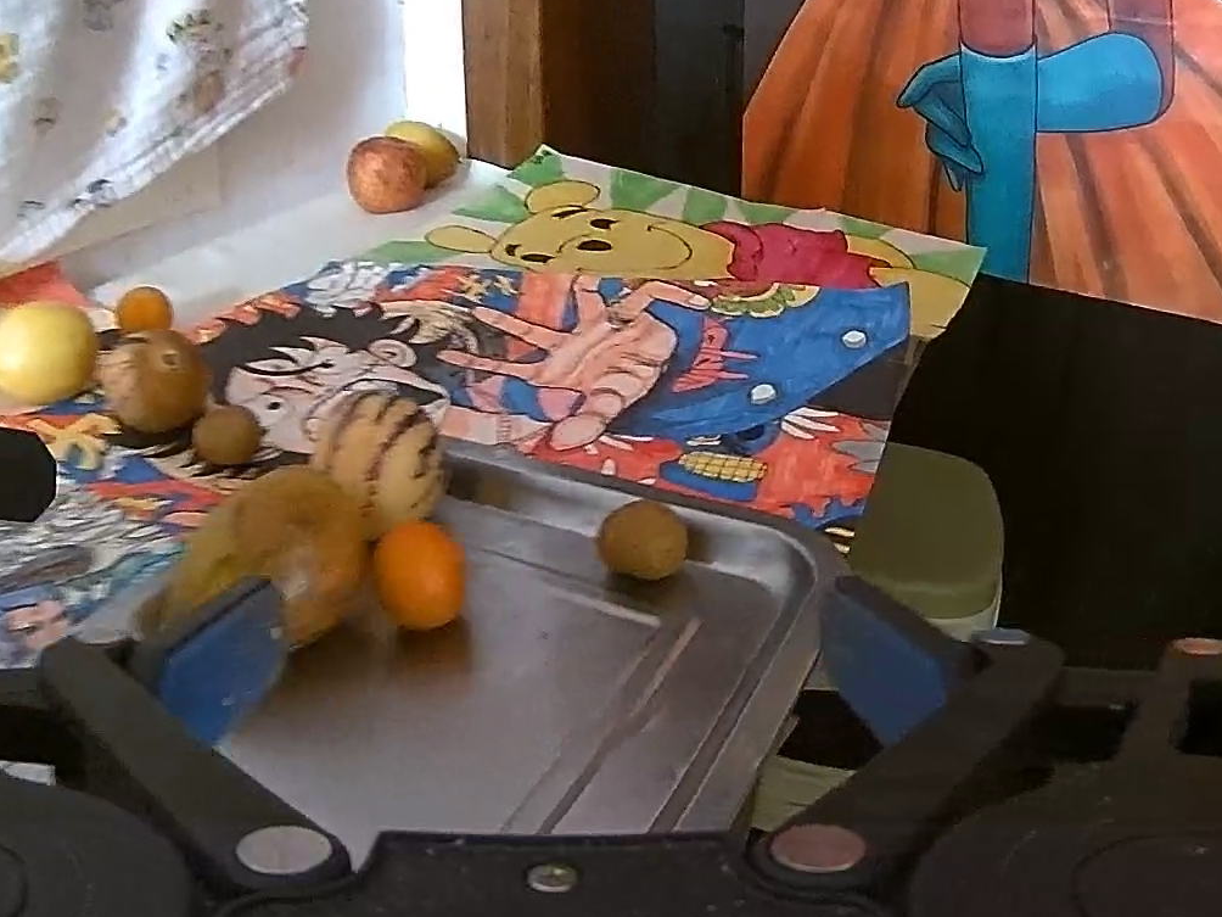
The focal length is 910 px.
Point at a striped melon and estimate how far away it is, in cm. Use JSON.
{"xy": [382, 462], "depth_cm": 29.8}
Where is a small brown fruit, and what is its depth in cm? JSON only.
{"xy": [644, 537], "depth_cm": 28.1}
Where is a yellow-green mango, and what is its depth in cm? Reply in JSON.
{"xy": [289, 547], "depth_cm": 25.6}
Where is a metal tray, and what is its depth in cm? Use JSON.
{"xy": [739, 565], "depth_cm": 28.7}
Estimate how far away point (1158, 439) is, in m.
0.75
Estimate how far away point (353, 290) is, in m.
0.54
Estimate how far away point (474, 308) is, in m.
0.49
